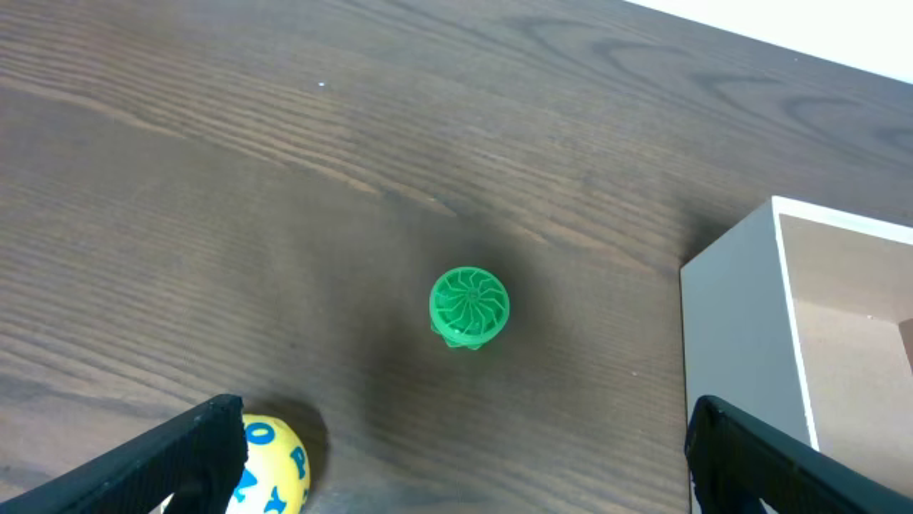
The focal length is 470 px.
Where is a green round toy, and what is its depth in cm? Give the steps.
Pixel: (471, 301)
Endpoints: (469, 267), (469, 347)
Span in the image = 347 - 267 = 80 px
Actual span ≈ 5.2 cm
Distance = focal length · actual span / span in the image = 470 · 5.2 / 80 = 30.6 cm
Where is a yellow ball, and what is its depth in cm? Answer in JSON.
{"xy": [274, 486], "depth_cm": 20.8}
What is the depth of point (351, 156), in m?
0.368
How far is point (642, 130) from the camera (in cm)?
42.9
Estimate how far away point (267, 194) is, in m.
0.342
